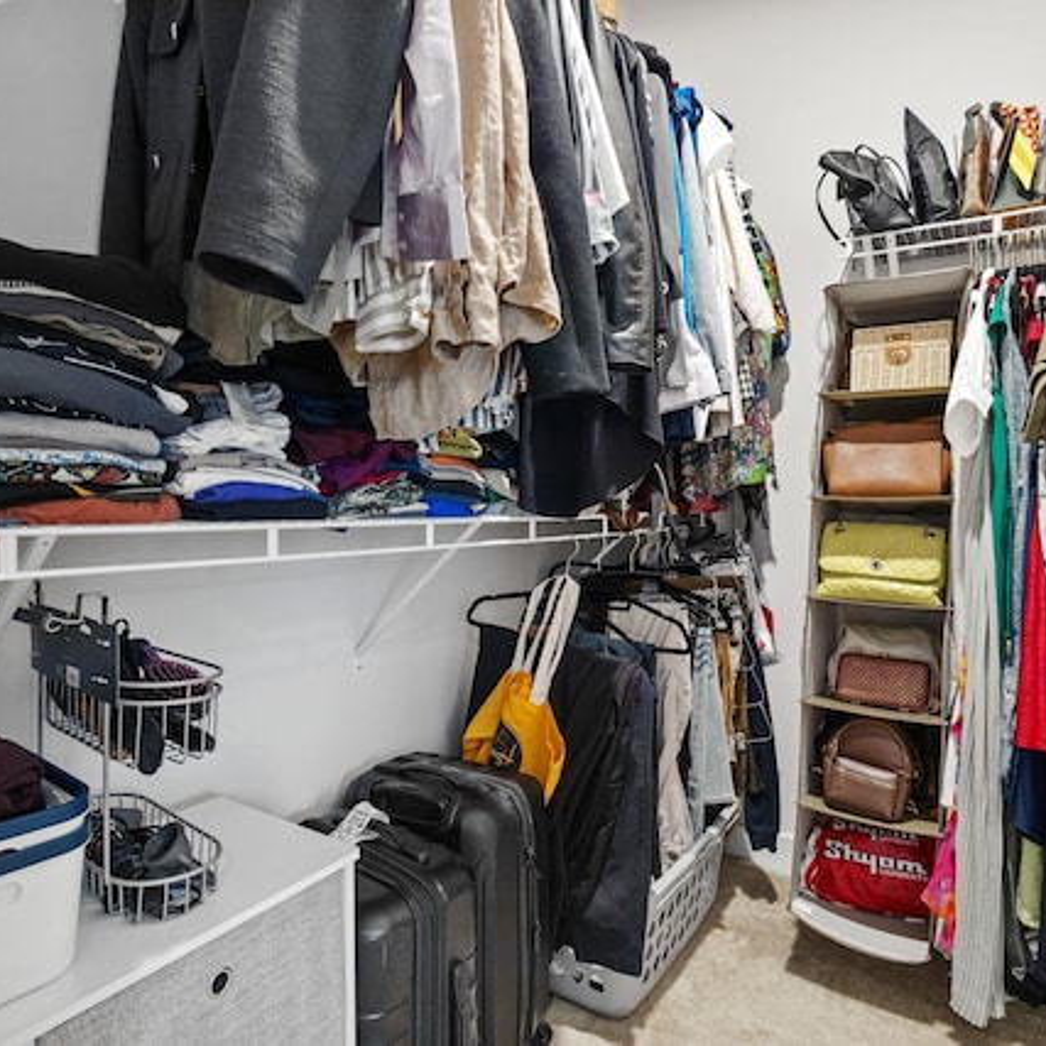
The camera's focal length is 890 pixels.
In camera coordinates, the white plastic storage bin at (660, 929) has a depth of 160 cm.
